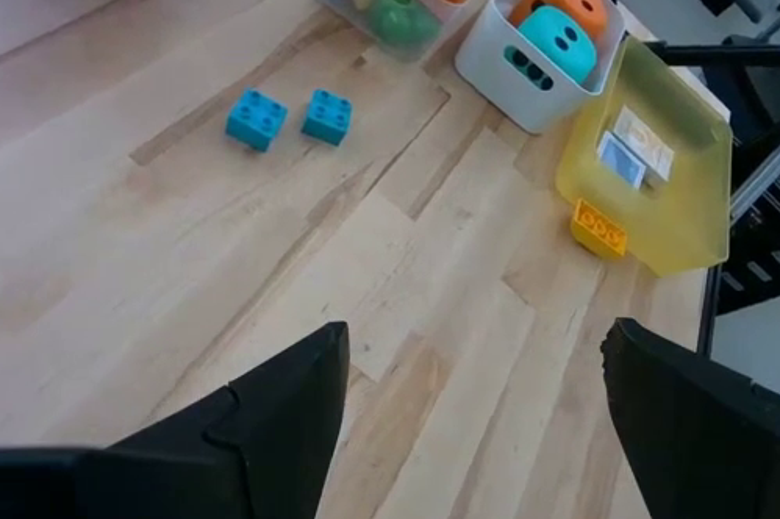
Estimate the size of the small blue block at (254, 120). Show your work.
Actual size ≈ 3.7 cm
Edges: (243, 141), (267, 97)
Size in pixels = sqrt((267 - 243)^2 + (141 - 97)^2) = 50 px
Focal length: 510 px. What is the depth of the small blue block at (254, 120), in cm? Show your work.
Depth = focal length * actual size / size in pixels = 510 * 3.7 / 50 = 37.7 cm
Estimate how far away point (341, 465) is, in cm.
31.0
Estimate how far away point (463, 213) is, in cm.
44.6
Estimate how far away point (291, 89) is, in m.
0.409
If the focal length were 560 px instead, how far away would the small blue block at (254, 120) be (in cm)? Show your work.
Depth = focal length * actual size / size in pixels = 560 * 3.7 / 50 = 41.4 cm
